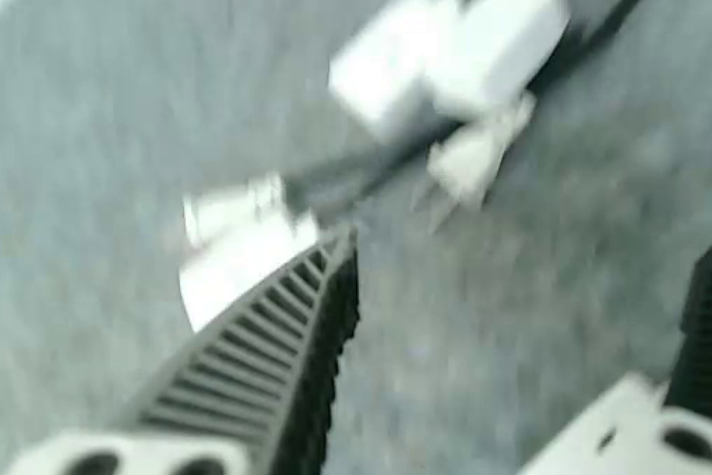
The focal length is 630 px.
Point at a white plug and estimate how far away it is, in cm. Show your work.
Pixel: (377, 83)
Edges: (351, 112), (463, 1)
Apparent size = √((463 - 351)² + (112 - 1)²) = 158 px
Physical size ≈ 5.8 cm
Distance = focal length × physical size / apparent size = 630 × 5.8 / 158 = 23.1 cm
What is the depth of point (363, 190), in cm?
23.4
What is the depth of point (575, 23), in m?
0.228
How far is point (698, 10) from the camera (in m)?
0.214
